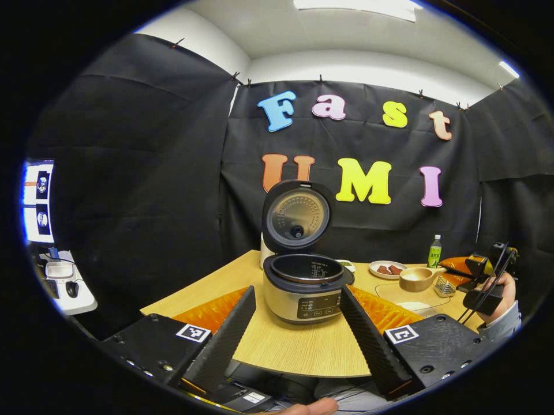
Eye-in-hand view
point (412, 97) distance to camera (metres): 0.809
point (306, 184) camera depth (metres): 0.498
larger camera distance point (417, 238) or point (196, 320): point (417, 238)
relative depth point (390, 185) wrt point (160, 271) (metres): 0.159
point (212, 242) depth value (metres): 1.069
